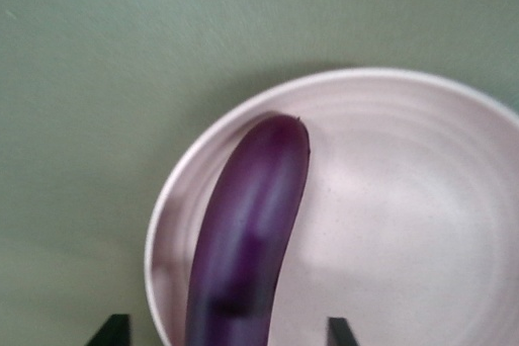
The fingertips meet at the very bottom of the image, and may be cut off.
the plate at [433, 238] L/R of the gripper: right
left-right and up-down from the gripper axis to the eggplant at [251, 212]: 10mm right, 57mm up
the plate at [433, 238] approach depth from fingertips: 28mm
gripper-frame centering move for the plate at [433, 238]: 97mm right, 40mm up
